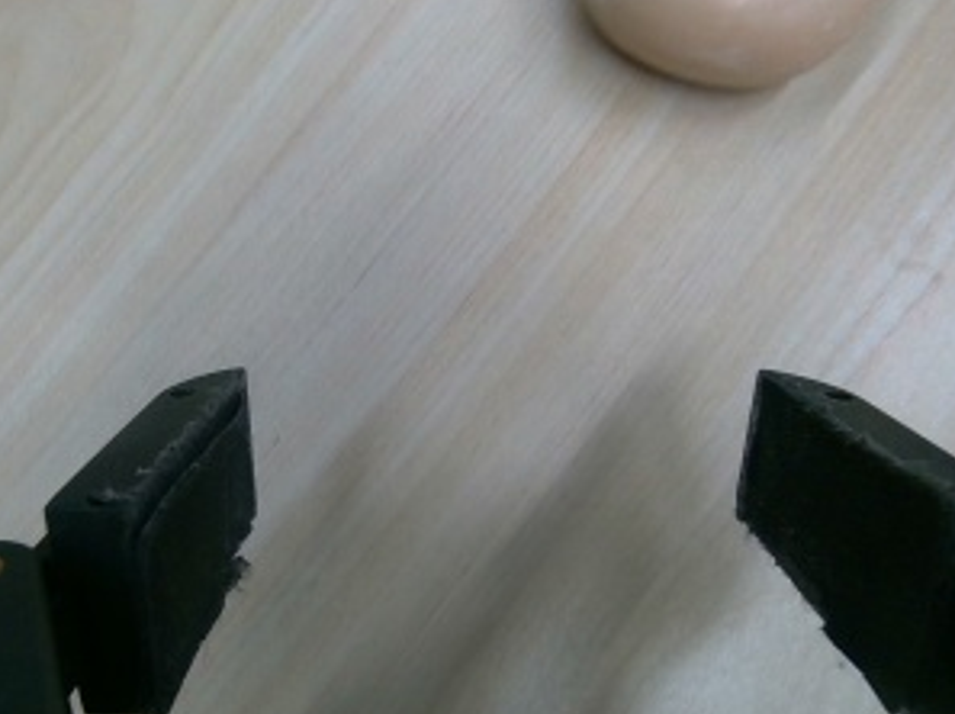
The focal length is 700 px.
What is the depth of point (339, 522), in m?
0.128
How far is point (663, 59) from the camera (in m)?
0.125
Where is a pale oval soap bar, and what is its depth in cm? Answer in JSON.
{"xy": [734, 36], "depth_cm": 11.7}
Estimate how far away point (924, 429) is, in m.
0.125
